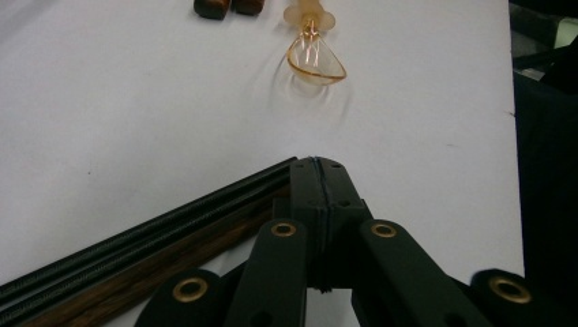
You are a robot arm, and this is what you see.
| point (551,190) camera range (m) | 0.200 |
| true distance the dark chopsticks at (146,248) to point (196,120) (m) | 0.062 |
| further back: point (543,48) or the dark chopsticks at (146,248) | point (543,48) |
